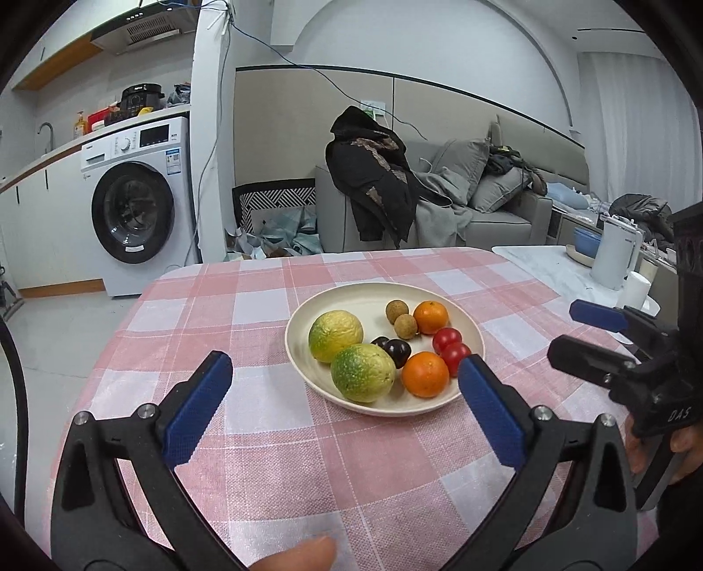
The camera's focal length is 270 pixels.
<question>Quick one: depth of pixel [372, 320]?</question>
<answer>Somewhere near 0.305 meters.</answer>
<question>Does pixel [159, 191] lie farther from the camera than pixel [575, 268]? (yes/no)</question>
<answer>Yes.</answer>
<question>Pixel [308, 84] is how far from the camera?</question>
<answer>About 1.359 meters from the camera.</answer>
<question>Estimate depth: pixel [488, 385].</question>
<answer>About 0.081 meters from the camera.</answer>
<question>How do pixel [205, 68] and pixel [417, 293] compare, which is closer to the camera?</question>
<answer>Looks like pixel [417, 293].</answer>
